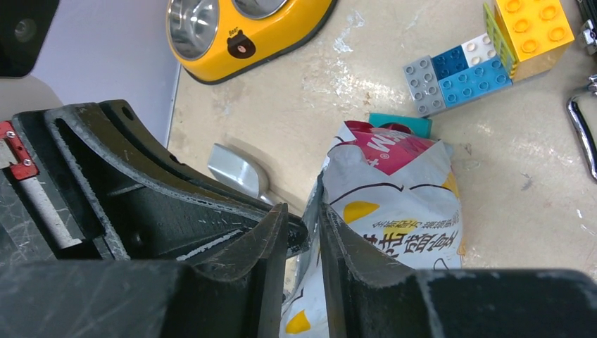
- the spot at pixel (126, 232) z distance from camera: 13.0 centimetres
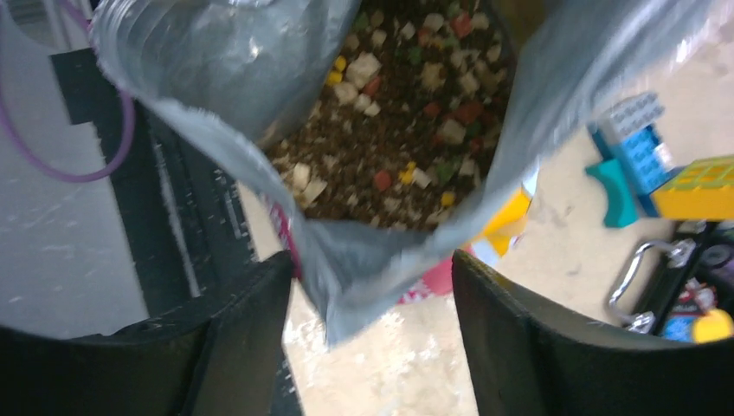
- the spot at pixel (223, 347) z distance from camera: 8.2 centimetres
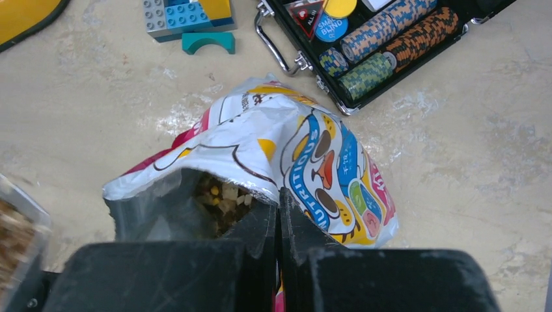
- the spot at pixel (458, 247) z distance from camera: 42.7 centimetres
